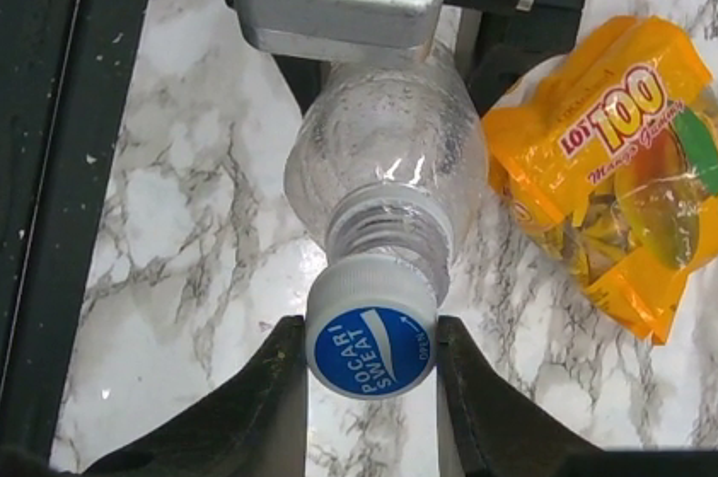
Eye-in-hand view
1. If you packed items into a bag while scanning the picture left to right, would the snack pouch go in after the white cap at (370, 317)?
yes
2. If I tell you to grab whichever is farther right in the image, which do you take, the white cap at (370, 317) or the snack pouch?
the snack pouch
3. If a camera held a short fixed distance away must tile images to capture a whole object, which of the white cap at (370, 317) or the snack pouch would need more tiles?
the snack pouch
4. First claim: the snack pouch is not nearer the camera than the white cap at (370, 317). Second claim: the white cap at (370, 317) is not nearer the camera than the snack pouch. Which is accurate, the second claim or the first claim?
the first claim
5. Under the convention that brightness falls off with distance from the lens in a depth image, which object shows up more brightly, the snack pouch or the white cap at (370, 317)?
the white cap
